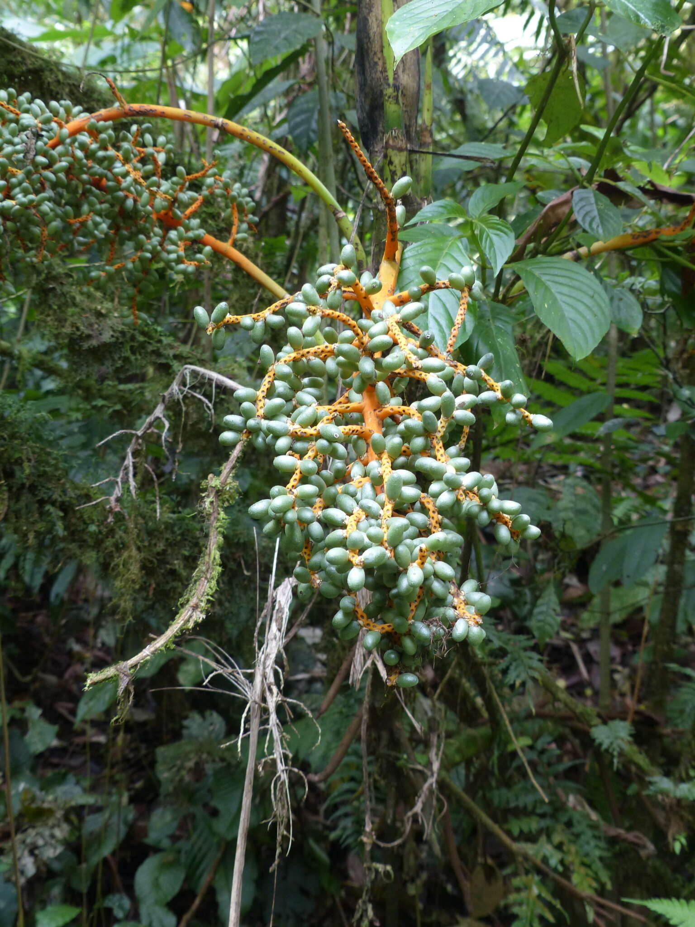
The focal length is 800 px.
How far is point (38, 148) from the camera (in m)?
0.67
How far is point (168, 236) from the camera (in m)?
0.75
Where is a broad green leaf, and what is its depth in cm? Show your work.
Location: (443, 267)
Edges: (430, 236), (446, 346)
Size in the image = √((446 − 430)² + (346 − 236)²) = 111 px
True size ≈ 7.6 cm
Distance = focal length × true size ÷ size in the image = 800 × 7.6 ÷ 111 = 54.8 cm
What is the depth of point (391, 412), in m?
0.48
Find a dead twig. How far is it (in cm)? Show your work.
Location: (196, 588)
Edges: (120, 695), (244, 443)
Size in the image = √((244 − 120)² + (695 − 443)²) = 281 px
True size ≈ 19.9 cm
Distance = focal length × true size ÷ size in the image = 800 × 19.9 ÷ 281 = 56.7 cm
